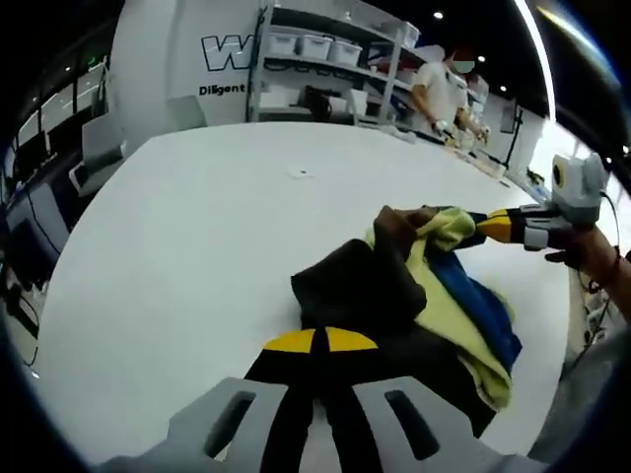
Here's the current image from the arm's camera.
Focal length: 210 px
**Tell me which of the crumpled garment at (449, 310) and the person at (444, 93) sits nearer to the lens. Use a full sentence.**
Of the crumpled garment at (449, 310) and the person at (444, 93), the lower depth value goes to the crumpled garment.

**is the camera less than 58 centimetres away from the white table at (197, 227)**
Yes

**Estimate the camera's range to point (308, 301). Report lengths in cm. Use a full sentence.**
From where the picture was taken, point (308, 301) is about 14.8 centimetres away.

